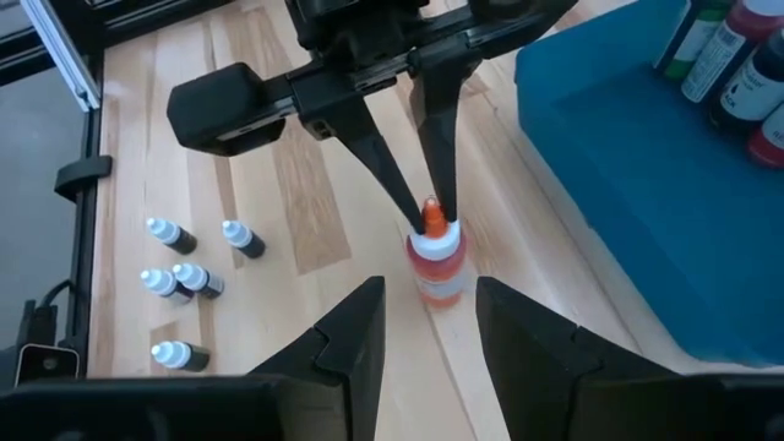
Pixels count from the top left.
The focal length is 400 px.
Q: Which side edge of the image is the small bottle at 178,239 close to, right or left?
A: left
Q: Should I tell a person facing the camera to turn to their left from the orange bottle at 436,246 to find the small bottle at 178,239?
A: no
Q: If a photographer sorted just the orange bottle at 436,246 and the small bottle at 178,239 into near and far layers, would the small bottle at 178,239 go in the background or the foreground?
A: the background
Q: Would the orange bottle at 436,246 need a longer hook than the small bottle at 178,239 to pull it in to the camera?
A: no
